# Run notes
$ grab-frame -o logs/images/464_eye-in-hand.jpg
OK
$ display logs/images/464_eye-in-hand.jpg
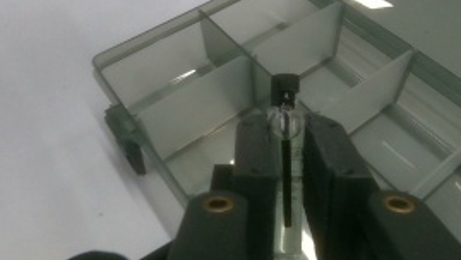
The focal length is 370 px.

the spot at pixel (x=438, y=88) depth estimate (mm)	173
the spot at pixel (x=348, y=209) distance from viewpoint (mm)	73
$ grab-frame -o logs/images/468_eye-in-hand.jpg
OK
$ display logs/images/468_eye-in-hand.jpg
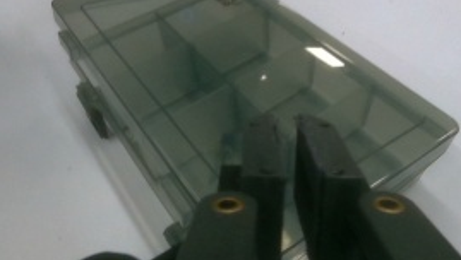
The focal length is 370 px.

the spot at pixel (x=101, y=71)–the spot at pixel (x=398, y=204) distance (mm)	198
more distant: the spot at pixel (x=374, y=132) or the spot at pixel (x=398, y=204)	spot at pixel (x=374, y=132)
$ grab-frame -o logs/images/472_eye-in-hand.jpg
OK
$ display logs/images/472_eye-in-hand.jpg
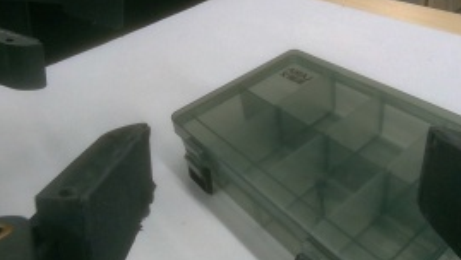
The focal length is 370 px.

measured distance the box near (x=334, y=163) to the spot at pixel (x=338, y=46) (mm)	206
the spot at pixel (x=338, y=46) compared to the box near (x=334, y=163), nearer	box near (x=334, y=163)
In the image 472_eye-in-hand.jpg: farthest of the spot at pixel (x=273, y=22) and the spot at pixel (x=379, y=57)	spot at pixel (x=273, y=22)
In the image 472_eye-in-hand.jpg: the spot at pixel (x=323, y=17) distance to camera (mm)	477
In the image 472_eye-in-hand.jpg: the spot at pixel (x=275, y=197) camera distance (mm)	210
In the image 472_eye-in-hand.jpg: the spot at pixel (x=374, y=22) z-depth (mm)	446
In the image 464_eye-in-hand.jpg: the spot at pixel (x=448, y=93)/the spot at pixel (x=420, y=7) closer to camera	spot at pixel (x=448, y=93)
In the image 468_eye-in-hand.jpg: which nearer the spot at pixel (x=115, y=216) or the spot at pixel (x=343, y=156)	spot at pixel (x=343, y=156)
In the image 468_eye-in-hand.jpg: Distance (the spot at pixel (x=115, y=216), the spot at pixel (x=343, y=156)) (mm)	163
